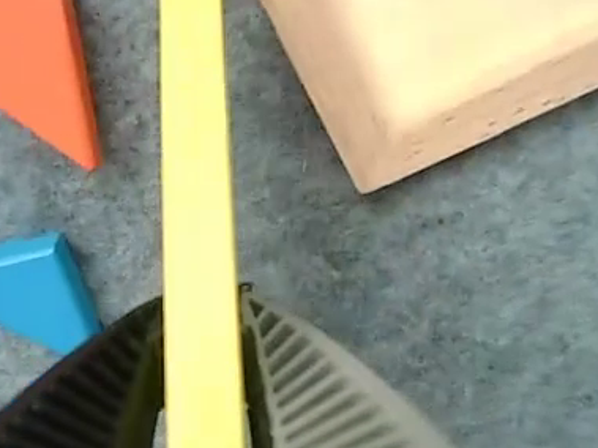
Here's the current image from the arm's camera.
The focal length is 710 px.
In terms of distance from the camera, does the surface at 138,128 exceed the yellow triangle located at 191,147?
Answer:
yes
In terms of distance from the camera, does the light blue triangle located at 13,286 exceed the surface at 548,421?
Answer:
no
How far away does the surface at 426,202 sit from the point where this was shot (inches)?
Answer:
6 inches
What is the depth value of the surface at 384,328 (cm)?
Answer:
17 centimeters
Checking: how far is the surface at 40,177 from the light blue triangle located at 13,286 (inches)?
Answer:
1 inch
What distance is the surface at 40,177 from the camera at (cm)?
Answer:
14 centimeters
